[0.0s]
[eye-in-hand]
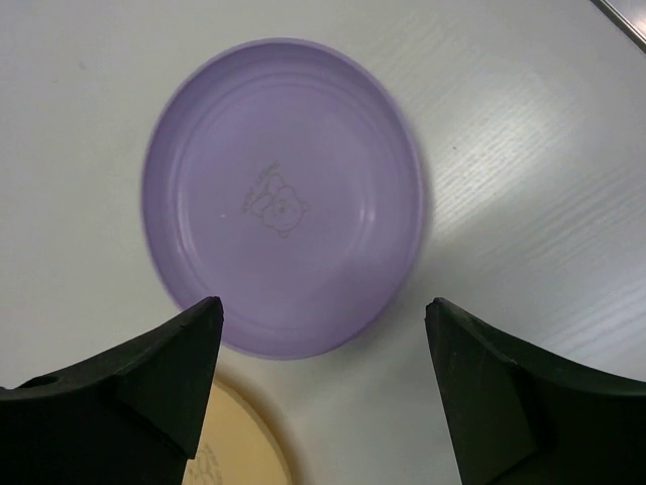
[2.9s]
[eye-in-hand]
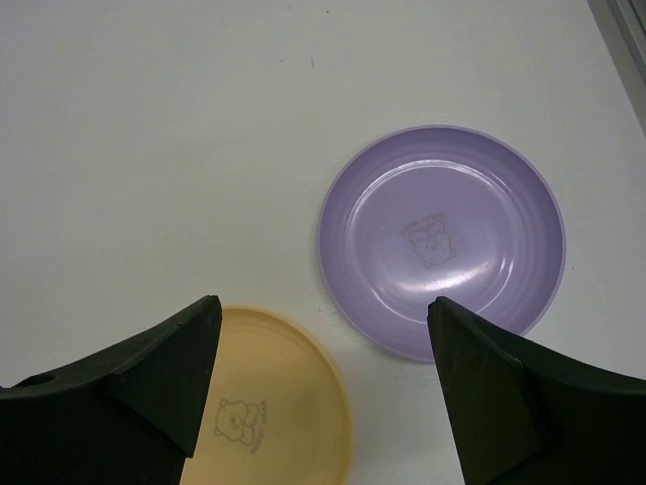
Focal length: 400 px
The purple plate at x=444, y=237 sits 34.3 centimeters from the camera.
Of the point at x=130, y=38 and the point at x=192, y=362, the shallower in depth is the point at x=192, y=362.
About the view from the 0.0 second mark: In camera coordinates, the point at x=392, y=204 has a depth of 23.9 centimeters.
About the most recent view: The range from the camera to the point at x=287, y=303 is 35.2 centimeters.
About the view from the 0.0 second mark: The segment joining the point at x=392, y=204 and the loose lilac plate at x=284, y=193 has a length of 7.4 centimeters.
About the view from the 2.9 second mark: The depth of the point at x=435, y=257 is 34.1 centimeters.
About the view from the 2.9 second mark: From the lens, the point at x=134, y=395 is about 8.3 centimeters away.
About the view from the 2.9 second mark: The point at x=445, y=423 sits 31.6 centimeters from the camera.
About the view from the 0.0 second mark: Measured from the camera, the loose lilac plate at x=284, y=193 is 26.6 centimeters away.
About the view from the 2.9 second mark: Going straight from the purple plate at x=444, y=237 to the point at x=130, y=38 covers 39.7 centimeters.
